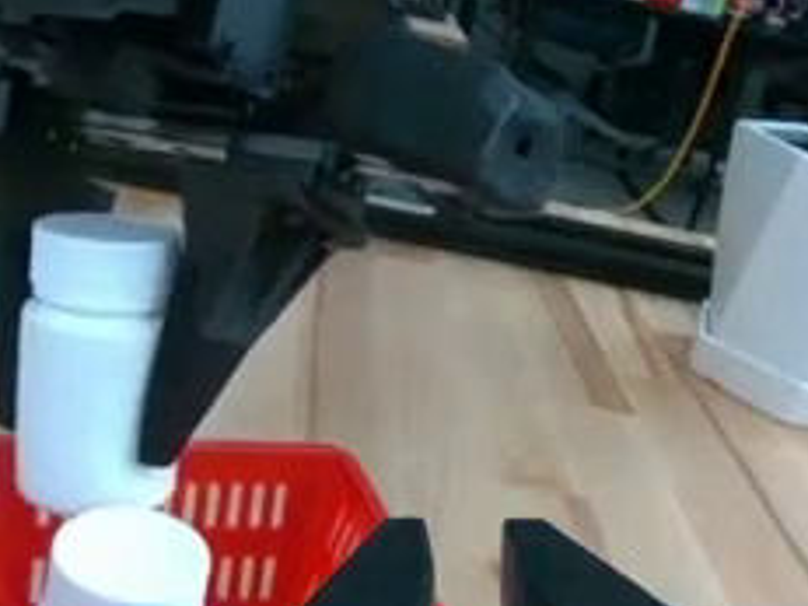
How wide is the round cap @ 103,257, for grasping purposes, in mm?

33 mm.

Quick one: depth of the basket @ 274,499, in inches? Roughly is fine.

14 in.

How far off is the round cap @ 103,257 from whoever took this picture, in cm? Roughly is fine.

27 cm.

